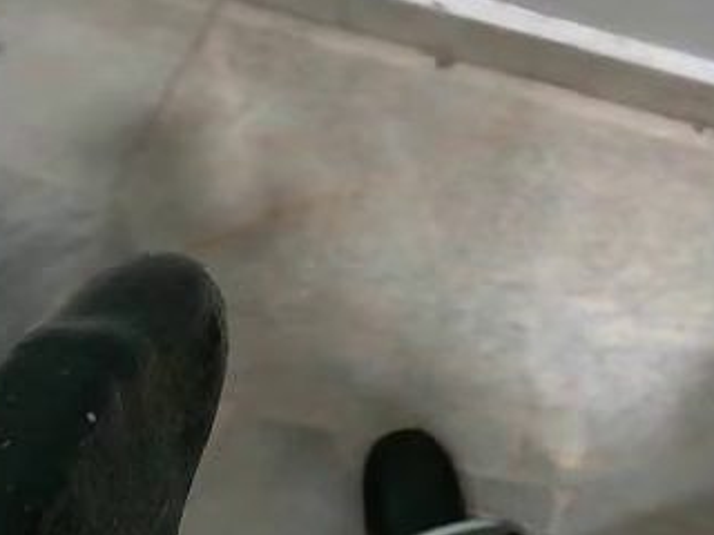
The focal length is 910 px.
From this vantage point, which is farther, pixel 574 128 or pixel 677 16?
pixel 574 128

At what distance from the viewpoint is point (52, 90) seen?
0.701 m

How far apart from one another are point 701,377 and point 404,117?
29.5cm

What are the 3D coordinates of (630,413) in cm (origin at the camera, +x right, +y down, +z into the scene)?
(20.2, 10.7, 65.6)

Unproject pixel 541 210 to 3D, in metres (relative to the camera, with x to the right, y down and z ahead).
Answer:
(0.140, -0.043, 0.672)

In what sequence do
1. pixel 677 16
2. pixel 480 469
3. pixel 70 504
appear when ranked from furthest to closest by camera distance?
pixel 480 469 > pixel 677 16 > pixel 70 504

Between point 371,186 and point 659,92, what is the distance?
8.73 inches

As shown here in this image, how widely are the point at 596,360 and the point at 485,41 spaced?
247mm

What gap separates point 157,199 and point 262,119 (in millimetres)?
98

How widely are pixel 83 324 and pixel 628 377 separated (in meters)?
0.623

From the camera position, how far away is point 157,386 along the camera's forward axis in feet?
0.268

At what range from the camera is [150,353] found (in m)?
0.081

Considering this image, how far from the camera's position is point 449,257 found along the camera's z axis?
2.211 ft

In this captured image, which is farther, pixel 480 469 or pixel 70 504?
pixel 480 469

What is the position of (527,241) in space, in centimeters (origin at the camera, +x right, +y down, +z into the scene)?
(12.9, -2.0, 67.1)

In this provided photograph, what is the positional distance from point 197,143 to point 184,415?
2.032 feet

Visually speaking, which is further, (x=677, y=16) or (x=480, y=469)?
(x=480, y=469)

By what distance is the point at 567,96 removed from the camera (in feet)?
2.221

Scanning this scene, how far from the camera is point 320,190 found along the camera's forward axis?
0.684m

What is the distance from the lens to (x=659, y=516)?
648mm

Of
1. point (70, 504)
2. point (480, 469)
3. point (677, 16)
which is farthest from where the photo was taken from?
point (480, 469)

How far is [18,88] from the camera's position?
2.306ft

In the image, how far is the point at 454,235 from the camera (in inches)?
26.58
